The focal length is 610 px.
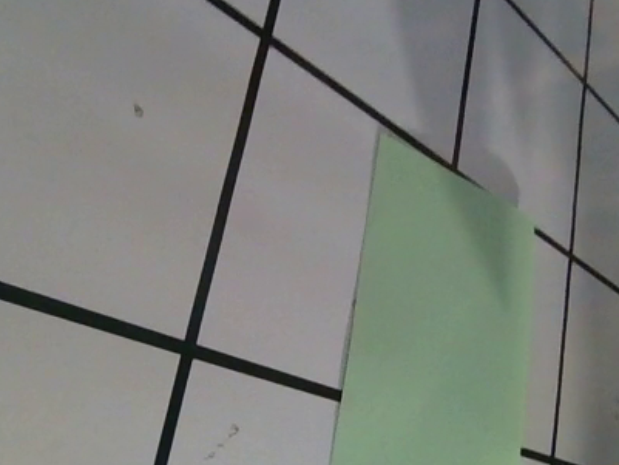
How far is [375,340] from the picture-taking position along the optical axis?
0.690 ft

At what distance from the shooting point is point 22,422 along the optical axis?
129mm

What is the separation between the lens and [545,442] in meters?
0.28

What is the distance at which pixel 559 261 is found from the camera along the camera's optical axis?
0.30 m

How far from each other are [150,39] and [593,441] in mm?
280

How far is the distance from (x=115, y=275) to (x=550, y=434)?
0.22 m

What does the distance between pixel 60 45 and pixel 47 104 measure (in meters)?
0.02

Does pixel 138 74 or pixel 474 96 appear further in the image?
pixel 474 96

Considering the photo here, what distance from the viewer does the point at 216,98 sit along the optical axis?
179mm

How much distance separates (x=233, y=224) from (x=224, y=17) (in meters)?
0.06

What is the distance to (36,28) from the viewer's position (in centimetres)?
14.5

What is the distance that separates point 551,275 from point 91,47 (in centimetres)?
23.3

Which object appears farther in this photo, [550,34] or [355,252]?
[550,34]

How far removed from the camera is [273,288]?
0.18m

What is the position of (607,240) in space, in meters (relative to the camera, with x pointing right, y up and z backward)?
(0.161, -0.005, -0.343)

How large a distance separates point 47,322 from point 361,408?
0.356 ft

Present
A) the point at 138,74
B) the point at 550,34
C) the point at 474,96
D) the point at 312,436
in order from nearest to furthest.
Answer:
the point at 138,74
the point at 312,436
the point at 474,96
the point at 550,34

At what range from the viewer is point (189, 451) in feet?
0.51

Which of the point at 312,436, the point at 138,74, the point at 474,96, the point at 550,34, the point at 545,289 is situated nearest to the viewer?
the point at 138,74

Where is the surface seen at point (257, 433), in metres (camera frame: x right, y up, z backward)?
(-0.015, -0.058, -0.171)

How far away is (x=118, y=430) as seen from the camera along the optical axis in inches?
5.67

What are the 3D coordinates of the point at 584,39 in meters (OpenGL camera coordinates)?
(0.150, 0.105, -0.354)

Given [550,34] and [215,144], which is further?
[550,34]
